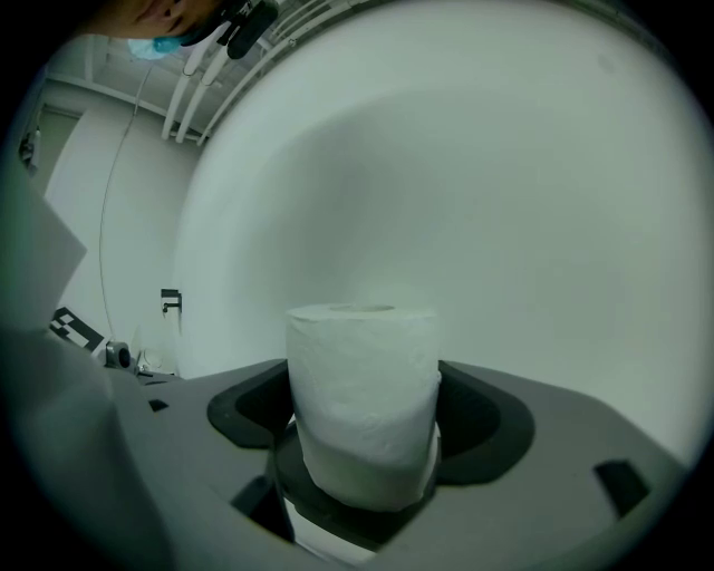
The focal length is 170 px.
more distant of the roll seen at (363, 396) / the spot at (412, 174) ... spot at (412, 174)
far object the spot at (424, 222) vs the spot at (277, 320) ... spot at (277, 320)
the spot at (432, 284) depth from viewpoint (centimetres) ... 12
